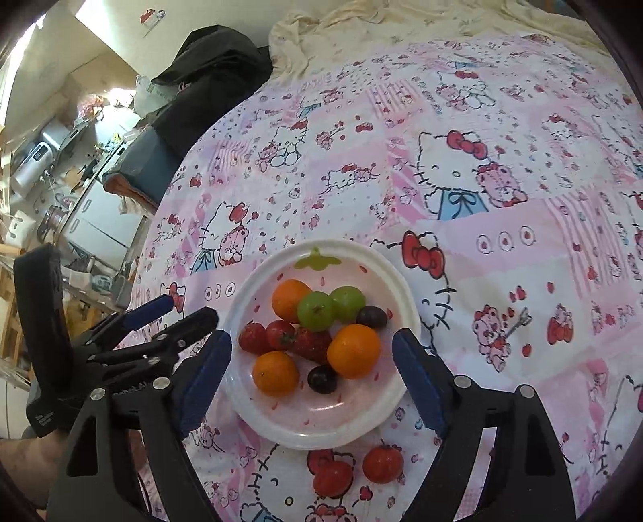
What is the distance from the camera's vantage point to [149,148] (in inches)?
17.75

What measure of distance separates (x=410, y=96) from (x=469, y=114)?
109 millimetres

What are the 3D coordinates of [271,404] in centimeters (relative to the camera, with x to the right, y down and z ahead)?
(-3.8, 13.2, 21.0)

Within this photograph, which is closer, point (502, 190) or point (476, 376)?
point (476, 376)

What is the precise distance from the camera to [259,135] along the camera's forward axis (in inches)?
17.95

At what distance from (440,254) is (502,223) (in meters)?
0.070

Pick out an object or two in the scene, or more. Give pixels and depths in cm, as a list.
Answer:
- white plate (396, 281): 19.7 cm
- strawberry (252, 338): 23.2 cm

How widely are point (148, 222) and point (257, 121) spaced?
7.523ft

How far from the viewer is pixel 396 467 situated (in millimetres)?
127

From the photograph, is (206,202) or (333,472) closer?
(333,472)

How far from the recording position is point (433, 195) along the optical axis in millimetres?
217

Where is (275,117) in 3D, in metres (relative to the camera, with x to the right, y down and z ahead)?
(-0.081, -0.338, 0.483)

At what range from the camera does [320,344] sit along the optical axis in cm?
20.1

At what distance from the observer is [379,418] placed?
151mm

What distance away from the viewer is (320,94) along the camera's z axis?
1.467ft

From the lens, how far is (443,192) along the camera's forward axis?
0.699 feet

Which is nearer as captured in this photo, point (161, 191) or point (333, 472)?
point (333, 472)

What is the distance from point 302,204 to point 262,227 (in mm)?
61
